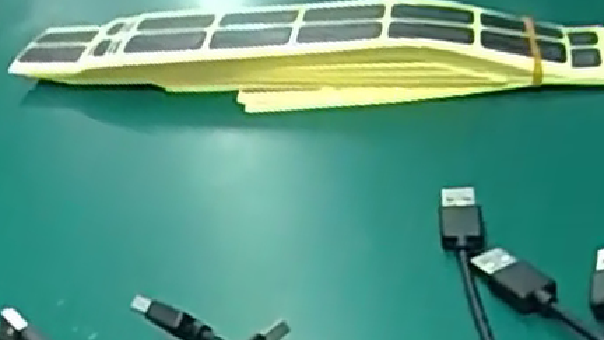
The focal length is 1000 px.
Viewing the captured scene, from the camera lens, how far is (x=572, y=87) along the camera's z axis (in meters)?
0.427

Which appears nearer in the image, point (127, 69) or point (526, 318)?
point (526, 318)

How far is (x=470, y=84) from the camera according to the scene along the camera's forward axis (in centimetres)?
42.4

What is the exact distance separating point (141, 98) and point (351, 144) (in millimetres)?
99

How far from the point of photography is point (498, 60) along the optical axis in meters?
0.421

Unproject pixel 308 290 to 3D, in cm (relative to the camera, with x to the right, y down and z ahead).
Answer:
(0.3, 6.3, 52.5)

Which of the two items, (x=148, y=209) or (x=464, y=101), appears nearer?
(x=464, y=101)

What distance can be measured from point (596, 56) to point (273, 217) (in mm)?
165

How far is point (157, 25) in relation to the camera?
1.549 feet

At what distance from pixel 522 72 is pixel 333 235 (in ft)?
0.412

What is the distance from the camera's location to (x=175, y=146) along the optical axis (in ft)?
1.464

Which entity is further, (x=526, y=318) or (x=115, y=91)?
(x=115, y=91)

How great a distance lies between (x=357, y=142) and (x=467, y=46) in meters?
0.063

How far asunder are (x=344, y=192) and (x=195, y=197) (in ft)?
0.241

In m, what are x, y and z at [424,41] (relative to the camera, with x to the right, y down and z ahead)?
(0.052, -0.055, 0.427)

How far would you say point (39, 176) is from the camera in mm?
522

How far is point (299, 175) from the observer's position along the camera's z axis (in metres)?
0.454

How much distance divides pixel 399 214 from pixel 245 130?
0.090 metres

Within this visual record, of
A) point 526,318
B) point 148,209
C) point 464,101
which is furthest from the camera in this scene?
point 148,209

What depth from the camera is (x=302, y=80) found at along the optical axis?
43.5cm

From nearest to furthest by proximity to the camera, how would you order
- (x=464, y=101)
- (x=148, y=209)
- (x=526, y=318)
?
(x=526, y=318)
(x=464, y=101)
(x=148, y=209)

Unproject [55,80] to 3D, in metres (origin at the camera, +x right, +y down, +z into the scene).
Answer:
(-0.115, -0.042, 0.465)

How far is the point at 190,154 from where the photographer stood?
1.483ft
